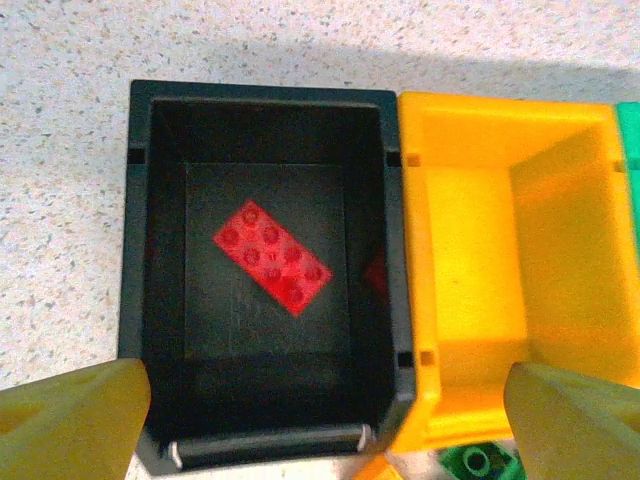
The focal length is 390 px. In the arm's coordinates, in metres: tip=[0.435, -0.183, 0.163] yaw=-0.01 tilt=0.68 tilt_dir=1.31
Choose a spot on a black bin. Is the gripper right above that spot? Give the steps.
Black bin: at (256, 382)
Where the gripper would land: (278, 339)
Error right in the picture ≈ -0.013 m
Error up in the picture ≈ -0.025 m
Picture right, in the arm's axes = (cos(yaw), sin(yaw)) = (cos(-0.01), sin(-0.01)) = (1.000, -0.010)
Picture up, in the arm's axes = (-sin(yaw), cos(yaw)) = (0.010, 1.000)
Move = error right × picture right + error up × picture up = -0.013 × (1.000, -0.010) + (-0.025) × (0.010, 1.000) = (-0.013, -0.025) m
Target = tip + move = (0.435, -0.183) + (-0.013, -0.025) = (0.422, -0.208) m
Length of the move = √((-0.013)² + (-0.025)²) = 0.028 m
Lined up (within 0.02 m)? 0.028 ≥ 0.02, so no
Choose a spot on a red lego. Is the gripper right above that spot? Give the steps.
Red lego: at (285, 269)
Where the gripper would land: (278, 339)
Error right in the picture ≈ 0.002 m
Error up in the picture ≈ 0.040 m
Picture right, in the arm's axes = (cos(yaw), sin(yaw)) = (cos(-0.01), sin(-0.01)) = (1.000, -0.010)
Picture up, in the arm's axes = (-sin(yaw), cos(yaw)) = (0.010, 1.000)
Move = error right × picture right + error up × picture up = 0.002 × (1.000, -0.010) + 0.040 × (0.010, 1.000) = (0.002, 0.040) m
Target = tip + move = (0.435, -0.183) + (0.002, 0.040) = (0.437, -0.143) m
Length of the move = √(0.002² + 0.040²) = 0.040 m
Lined up (within 0.02 m)? 0.040 ≥ 0.02, so no
